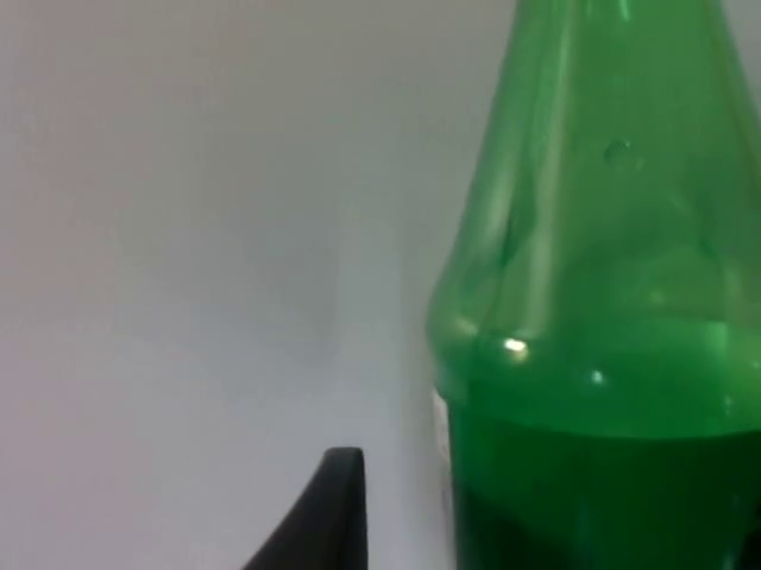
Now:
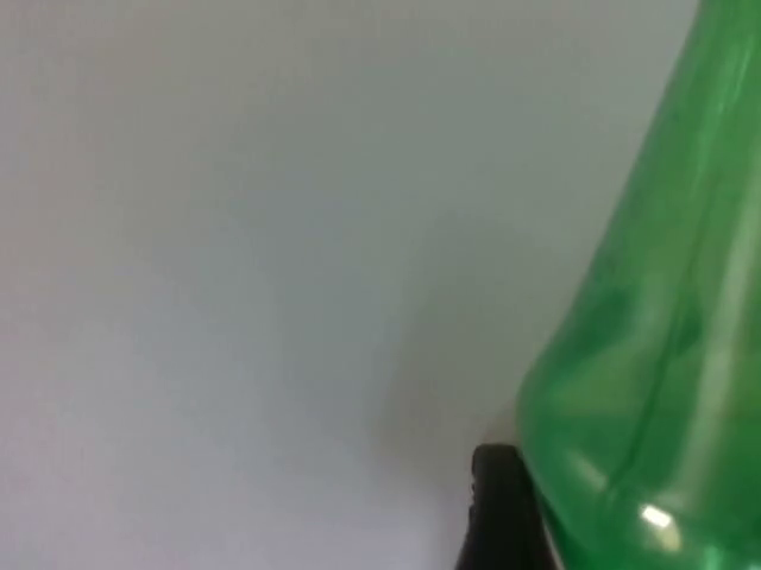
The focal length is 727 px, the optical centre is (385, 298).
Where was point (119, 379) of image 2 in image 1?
[243, 309]
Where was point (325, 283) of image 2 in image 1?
[397, 238]
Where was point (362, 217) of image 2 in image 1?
[426, 188]
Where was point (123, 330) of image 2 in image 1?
[247, 272]
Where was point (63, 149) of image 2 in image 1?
[210, 137]
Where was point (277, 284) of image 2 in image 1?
[362, 238]
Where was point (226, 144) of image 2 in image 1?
[328, 134]
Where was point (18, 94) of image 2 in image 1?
[180, 97]
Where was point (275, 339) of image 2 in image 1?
[359, 280]
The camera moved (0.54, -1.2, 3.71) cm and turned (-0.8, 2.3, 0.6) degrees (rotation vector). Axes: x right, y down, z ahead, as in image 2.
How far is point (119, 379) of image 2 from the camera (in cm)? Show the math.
Match in image 1: (243, 309)
Lens distortion: small
With the camera's turn undone = (243, 309) rotated by (0.8, -2.3, -0.6) degrees = (213, 301)
Parallax in x = 213 - 119 = 94 px
Pixels from centre = 213 - 385 = -172 px
Depth = (focal length * move right - pixels from centre * move ahead) / parallax = (727 * 0.54 - (-172) * 3.71) / 94 = (392.58 - (-638.12)) / 94 = 1030.7 / 94 = 11.0 cm
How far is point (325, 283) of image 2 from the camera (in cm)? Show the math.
Match in image 1: (397, 238)
Lens distortion: small
With the camera's turn undone = (397, 238) rotated by (0.8, -2.3, -0.6) degrees = (367, 228)
Parallax in y = 228 - 283 = -55 px
Pixels from centre = 228 - 298 = -70 px
Depth = (focal length * move down - pixels from centre * move ahead) / parallax = (727 * (-1.2) - (-70) * 3.71) / (-55) = (-872.4 - (-259.7)) / (-55) = -612.7 / (-55) = 11.1 cm
